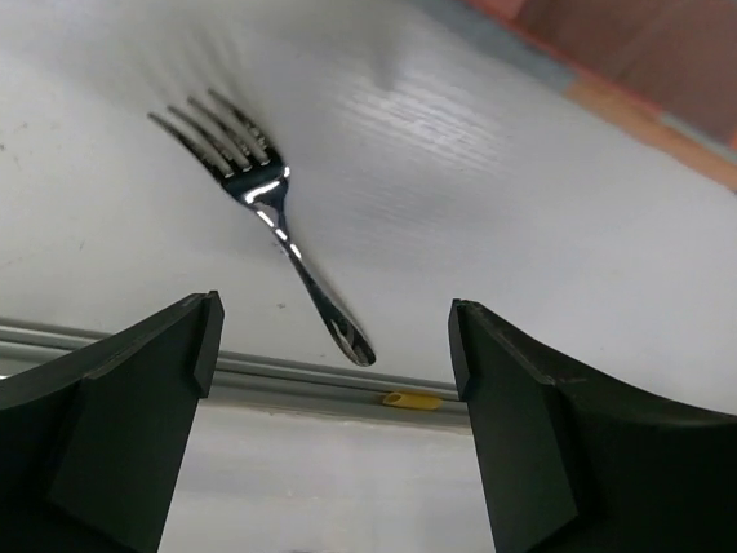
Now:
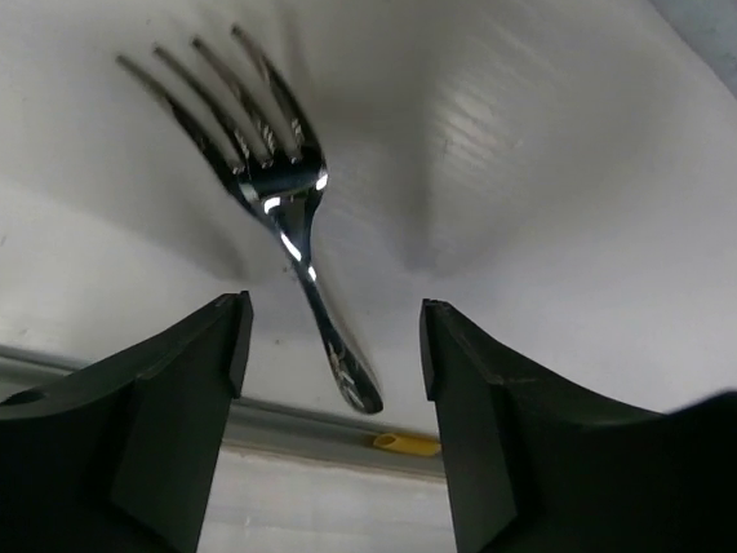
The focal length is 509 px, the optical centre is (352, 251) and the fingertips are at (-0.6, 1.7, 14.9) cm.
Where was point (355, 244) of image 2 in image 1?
[320, 219]
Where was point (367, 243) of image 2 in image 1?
[328, 217]
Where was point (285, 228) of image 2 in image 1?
[266, 211]
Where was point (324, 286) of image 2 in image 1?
[307, 256]
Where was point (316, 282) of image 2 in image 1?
[300, 256]
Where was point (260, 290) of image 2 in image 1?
[259, 263]
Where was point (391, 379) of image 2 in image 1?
[378, 332]
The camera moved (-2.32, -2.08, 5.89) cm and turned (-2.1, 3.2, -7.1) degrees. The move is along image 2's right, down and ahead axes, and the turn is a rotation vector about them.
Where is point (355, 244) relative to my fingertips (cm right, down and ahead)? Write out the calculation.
In image 1: (320, 219)
Lens distortion: small
Corrected for the turn = (320, 219) rotated by (2.1, -3.2, 7.1) degrees = (297, 195)
Parallax in x = 297 - 355 = -58 px
Pixels from centre = 297 - 352 = -55 px
Depth = (focal length · move right - pixels from centre · move ahead) / parallax = (509 · (-2.32) - (-55) · 5.89) / (-58) = (-1180.88 - (-323.95)) / (-58) = -856.93 / (-58) = 14.8 cm
Right of the camera = (x - centre x) · depth / focal length = (355 - 352) · 14.8 / 509 = 0.1 cm
Down from the camera = (y - centre y) · depth / focal length = (244 - 251) · 14.8 / 509 = -0.2 cm
Offset = (right, down, depth) - fingertips = (0.1, -0.2, 14.8) - (-0.6, 1.7, 14.9) = (0.7, -1.9, -0.1) cm
Would closing now pinch that exact spot? maybe
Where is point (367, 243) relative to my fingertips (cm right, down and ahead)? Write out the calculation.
In image 1: (328, 217)
Lens distortion: small
Corrected for the turn = (328, 217) rotated by (2.1, -3.2, 7.1) degrees = (305, 194)
Parallax in x = 305 - 367 = -62 px
Pixels from centre = 305 - 352 = -47 px
Depth = (focal length · move right - pixels from centre · move ahead) / parallax = (509 · (-2.32) - (-47) · 5.89) / (-62) = (-1180.88 - (-276.83)) / (-62) = -904.05 / (-62) = 14.6 cm
Right of the camera = (x - centre x) · depth / focal length = (367 - 352) · 14.6 / 509 = 0.4 cm
Down from the camera = (y - centre y) · depth / focal length = (243 - 251) · 14.6 / 509 = -0.2 cm
Offset = (right, down, depth) - fingertips = (0.4, -0.2, 14.6) - (-0.6, 1.7, 14.9) = (1.0, -1.9, -0.3) cm
Would closing now pinch that exact spot? maybe
